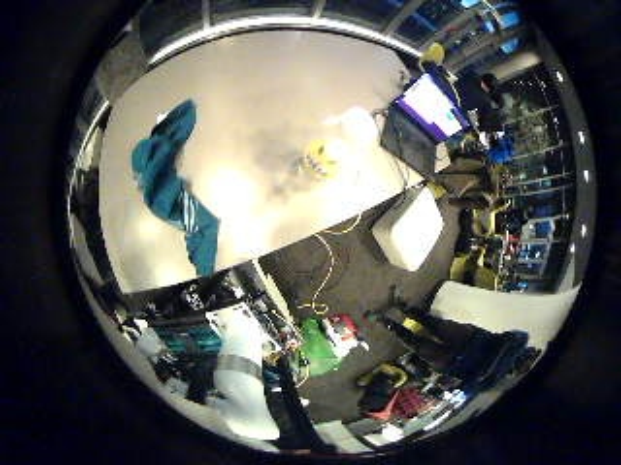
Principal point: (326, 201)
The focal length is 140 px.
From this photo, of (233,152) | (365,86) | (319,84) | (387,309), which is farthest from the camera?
(387,309)

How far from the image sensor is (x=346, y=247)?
119.9cm

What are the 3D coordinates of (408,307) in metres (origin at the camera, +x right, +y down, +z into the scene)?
(0.815, 1.170, 1.155)

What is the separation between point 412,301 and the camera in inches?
56.56

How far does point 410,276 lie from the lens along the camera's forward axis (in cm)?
143.9

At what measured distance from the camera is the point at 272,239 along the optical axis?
0.372 m

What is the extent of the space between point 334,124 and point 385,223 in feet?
3.381

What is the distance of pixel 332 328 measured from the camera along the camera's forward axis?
3.075 ft

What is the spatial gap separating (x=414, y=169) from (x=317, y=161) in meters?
0.483

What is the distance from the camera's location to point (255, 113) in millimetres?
389

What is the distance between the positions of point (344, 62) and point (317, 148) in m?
0.588

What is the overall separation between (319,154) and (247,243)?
0.298 meters

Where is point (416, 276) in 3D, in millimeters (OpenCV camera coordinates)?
(1053, 994, 1475)

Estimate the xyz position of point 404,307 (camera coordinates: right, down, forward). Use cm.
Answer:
(77.8, 117.4, 117.3)

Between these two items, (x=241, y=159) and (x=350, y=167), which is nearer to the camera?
(x=241, y=159)

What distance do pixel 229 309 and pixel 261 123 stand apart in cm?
52.4

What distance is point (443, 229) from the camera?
1760 millimetres

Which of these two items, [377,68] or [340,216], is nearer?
[340,216]

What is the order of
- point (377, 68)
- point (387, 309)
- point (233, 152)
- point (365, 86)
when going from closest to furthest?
point (233, 152)
point (365, 86)
point (377, 68)
point (387, 309)

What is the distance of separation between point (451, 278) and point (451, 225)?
3.043 feet

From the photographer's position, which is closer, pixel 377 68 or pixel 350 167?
pixel 350 167

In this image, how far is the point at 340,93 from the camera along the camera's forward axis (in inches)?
19.96

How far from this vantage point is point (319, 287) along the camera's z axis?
3.524 feet
